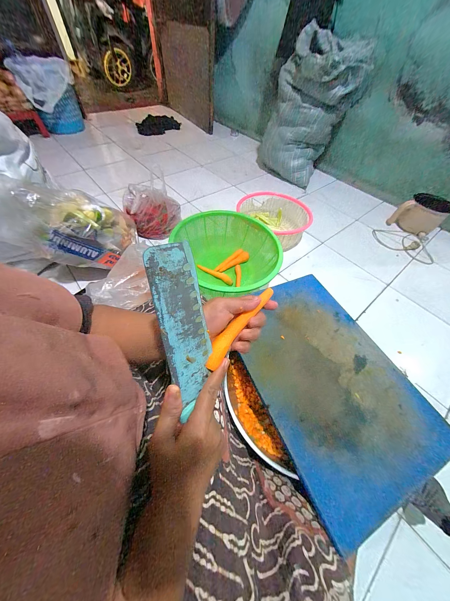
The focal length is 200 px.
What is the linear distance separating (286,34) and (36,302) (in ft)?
5.821

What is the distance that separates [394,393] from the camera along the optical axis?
1.420 ft

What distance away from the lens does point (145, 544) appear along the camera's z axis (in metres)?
0.193

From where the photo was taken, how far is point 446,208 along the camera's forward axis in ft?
2.933

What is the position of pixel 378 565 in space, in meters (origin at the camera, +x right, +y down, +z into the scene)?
(0.293, 0.505, 0.384)

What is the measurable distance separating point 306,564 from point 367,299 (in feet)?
2.377

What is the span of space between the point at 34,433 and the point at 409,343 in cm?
89.2

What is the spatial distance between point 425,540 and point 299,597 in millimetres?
360

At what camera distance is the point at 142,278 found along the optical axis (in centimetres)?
53.2

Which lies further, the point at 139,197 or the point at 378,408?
the point at 139,197

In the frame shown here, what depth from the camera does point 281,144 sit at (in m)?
1.093

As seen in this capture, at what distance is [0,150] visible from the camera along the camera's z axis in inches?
19.52

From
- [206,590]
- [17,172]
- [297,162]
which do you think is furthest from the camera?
[297,162]

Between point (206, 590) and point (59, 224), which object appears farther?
point (59, 224)

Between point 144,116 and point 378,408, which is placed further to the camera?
point 144,116

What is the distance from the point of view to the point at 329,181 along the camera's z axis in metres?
1.234

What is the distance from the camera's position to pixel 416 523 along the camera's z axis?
1.370ft

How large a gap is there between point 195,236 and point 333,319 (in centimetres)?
62.2

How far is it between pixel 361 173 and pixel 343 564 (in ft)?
5.056

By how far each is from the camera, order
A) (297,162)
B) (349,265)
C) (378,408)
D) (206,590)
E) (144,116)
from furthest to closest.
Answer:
1. (144,116)
2. (297,162)
3. (349,265)
4. (378,408)
5. (206,590)

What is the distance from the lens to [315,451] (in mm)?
365

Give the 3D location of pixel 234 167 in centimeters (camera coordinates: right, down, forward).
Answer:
(5.8, -85.0, 128.8)

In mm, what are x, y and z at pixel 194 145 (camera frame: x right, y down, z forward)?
(-223, -1117, 1452)
